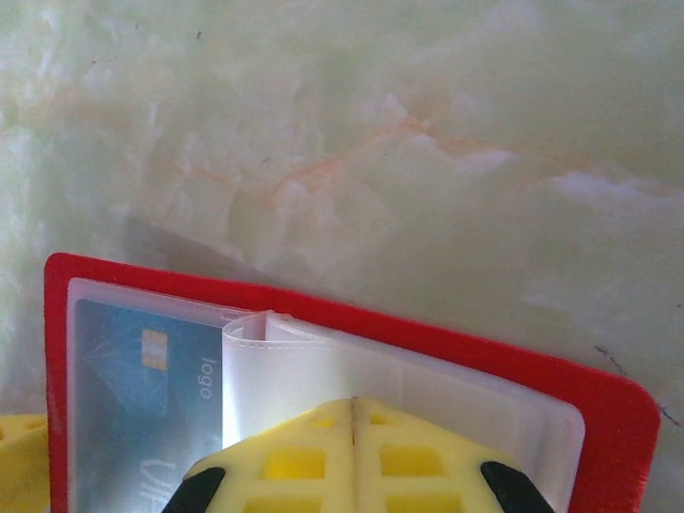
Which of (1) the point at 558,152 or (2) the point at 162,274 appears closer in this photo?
(1) the point at 558,152

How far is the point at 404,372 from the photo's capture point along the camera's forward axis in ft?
0.297

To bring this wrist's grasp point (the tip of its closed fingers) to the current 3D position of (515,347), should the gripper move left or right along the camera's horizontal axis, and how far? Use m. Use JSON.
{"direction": "right", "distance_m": 0.032}

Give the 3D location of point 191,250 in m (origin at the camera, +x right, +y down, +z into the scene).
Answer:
(-0.047, -0.002, 0.127)

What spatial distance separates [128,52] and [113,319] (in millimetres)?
85

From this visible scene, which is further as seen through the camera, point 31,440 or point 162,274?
point 31,440

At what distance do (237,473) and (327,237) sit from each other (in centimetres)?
5.7

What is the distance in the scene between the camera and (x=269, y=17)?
10.6 centimetres

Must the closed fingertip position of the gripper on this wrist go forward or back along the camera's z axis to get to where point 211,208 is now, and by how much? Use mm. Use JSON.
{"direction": "forward", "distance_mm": 29}

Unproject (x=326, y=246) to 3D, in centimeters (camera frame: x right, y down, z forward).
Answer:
(-0.5, -0.3, 10.4)

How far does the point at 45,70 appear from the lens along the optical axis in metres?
0.157

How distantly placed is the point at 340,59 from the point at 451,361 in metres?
0.074

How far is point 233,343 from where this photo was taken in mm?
103

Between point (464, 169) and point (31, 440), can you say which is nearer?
point (464, 169)

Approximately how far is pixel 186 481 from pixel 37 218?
156 mm

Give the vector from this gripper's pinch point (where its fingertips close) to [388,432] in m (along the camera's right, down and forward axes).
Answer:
(0.006, -0.005, -0.019)

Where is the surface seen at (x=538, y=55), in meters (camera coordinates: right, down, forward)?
(0.037, -0.038, 0.078)

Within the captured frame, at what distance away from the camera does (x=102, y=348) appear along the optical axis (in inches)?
4.82

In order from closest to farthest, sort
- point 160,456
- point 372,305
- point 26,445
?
point 372,305, point 160,456, point 26,445

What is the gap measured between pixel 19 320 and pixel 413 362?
0.608ft

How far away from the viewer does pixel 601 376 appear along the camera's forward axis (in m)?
0.075

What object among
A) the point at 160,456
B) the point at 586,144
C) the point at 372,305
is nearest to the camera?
the point at 586,144

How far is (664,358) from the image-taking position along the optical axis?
7.3 cm

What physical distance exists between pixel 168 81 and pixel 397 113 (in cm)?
7.7

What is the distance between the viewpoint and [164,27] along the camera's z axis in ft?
0.410

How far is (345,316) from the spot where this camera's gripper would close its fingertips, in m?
0.023

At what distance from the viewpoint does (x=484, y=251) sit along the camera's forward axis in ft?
0.283
